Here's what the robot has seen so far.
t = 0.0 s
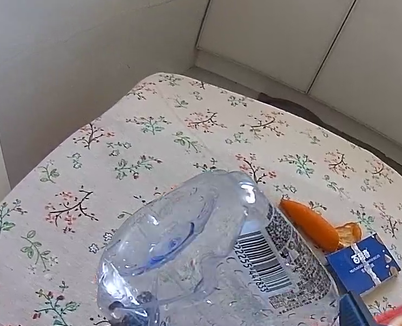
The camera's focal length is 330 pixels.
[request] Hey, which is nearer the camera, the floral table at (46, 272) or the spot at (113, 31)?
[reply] floral table at (46, 272)
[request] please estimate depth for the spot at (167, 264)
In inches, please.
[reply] 3.8
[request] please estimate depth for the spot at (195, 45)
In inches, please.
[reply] 41.9
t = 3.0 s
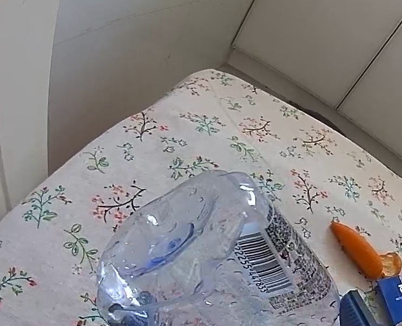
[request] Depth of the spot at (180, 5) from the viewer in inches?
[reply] 23.7
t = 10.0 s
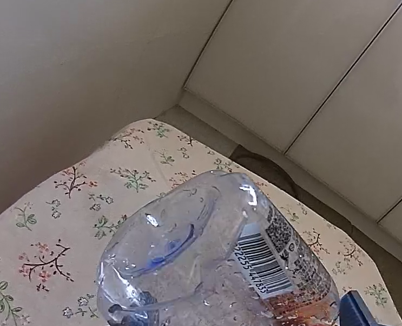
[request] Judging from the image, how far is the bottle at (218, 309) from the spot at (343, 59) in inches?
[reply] 35.8
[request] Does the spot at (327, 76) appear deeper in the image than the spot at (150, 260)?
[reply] Yes
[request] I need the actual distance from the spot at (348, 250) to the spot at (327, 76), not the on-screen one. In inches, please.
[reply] 22.5
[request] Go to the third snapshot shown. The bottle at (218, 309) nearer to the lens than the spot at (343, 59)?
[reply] Yes
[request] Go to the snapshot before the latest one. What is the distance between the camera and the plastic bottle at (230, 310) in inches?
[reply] 3.9
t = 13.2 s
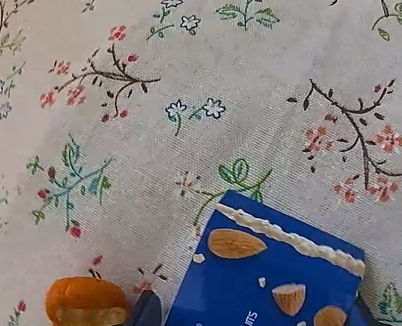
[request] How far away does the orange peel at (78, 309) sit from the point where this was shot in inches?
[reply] 3.5
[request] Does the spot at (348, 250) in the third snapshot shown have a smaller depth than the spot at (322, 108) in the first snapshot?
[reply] Yes
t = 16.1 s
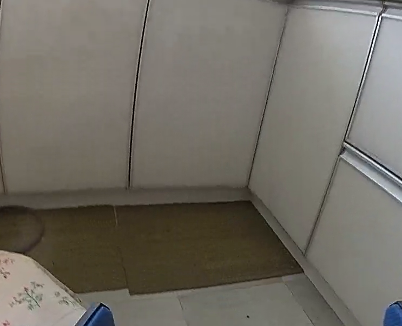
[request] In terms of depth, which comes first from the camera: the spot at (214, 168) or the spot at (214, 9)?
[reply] spot at (214, 9)
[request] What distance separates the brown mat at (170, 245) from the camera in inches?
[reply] 36.2
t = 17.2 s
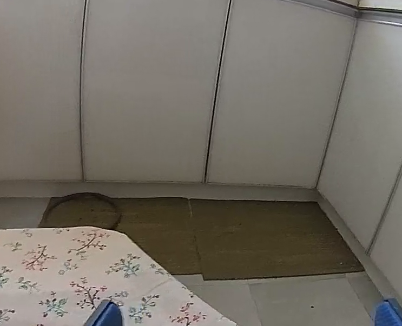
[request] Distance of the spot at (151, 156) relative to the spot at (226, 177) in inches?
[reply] 10.1
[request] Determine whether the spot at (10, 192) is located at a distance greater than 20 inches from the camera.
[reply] Yes
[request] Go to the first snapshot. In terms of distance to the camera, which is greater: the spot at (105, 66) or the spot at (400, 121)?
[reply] spot at (400, 121)
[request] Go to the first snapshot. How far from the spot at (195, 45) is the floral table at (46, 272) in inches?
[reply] 37.3
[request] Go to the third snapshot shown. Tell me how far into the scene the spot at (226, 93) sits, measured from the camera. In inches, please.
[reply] 40.7
